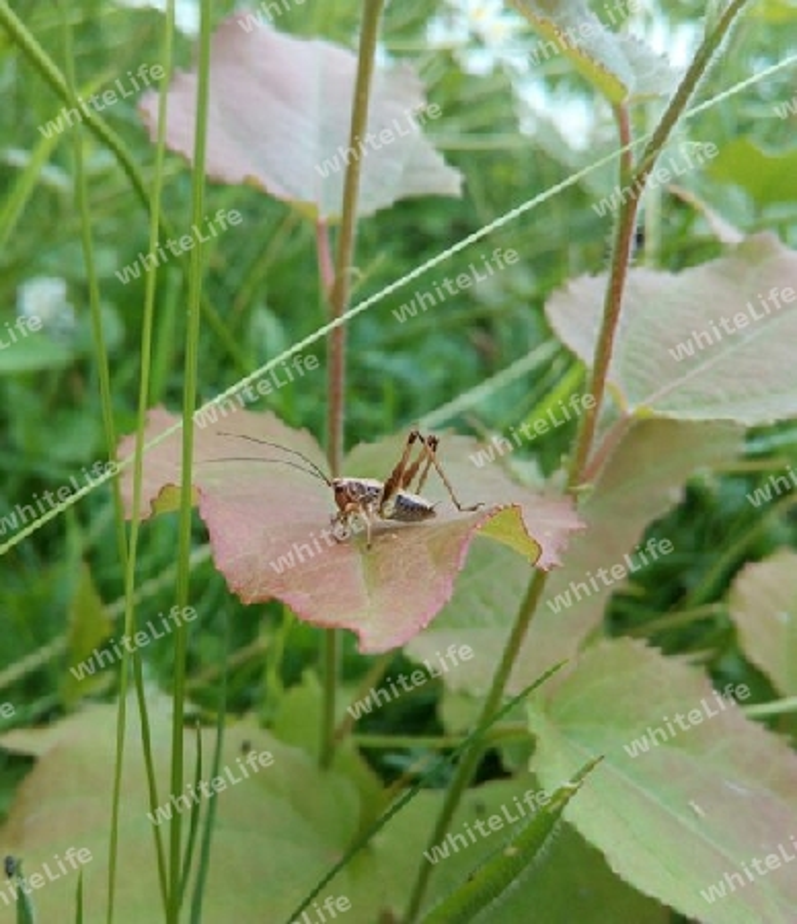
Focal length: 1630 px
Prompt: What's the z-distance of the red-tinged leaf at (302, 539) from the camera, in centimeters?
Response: 22.2 centimeters

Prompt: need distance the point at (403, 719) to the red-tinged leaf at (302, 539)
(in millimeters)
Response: 111 millimeters

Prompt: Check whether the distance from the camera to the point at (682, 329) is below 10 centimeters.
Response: no

